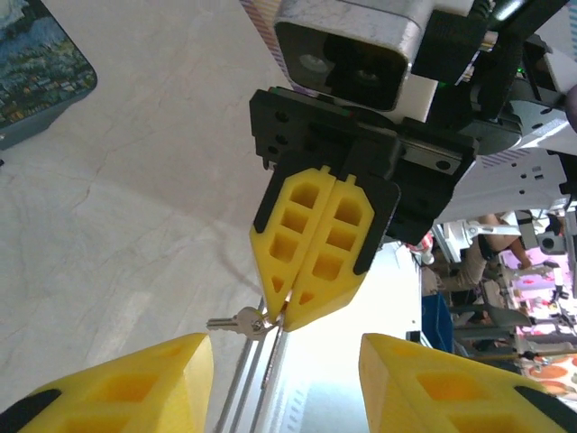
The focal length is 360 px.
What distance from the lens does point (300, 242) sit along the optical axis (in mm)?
142

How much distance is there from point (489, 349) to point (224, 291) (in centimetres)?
388.1

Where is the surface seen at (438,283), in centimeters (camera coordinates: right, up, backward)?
(154.9, -65.8, -351.6)

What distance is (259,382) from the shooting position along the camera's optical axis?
414 mm

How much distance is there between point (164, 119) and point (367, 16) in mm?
336

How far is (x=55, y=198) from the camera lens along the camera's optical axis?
0.910 feet

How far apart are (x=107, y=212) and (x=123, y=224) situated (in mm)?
18

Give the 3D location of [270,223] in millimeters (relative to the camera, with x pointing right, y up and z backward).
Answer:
(-5, -2, -145)

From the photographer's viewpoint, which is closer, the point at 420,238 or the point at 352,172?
the point at 352,172

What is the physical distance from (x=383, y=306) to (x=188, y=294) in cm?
53.8

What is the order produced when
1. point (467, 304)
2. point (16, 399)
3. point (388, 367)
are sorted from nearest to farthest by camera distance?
point (388, 367) < point (16, 399) < point (467, 304)

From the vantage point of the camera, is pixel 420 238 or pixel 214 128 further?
pixel 214 128

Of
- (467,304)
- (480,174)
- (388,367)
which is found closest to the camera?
(388,367)

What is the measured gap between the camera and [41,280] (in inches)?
10.08

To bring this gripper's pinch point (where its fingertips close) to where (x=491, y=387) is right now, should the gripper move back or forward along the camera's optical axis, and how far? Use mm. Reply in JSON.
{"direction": "back", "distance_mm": 30}

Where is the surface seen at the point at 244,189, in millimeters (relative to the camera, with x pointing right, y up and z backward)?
(-52, 37, -477)

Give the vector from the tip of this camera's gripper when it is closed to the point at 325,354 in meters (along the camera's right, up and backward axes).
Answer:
(0.063, -0.175, -0.451)

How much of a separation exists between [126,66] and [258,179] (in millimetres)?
217

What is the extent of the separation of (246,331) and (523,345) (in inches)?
144.76

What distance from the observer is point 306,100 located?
0.525 ft

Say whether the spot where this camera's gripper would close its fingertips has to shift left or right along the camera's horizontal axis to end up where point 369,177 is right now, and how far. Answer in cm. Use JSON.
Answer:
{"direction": "right", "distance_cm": 3.4}

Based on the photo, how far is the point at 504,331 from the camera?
303.2cm

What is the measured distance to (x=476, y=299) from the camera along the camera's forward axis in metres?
3.409

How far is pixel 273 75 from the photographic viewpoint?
0.617 m

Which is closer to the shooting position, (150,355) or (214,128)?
(150,355)

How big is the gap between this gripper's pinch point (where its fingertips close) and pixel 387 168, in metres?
0.086

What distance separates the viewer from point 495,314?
299.9 centimetres
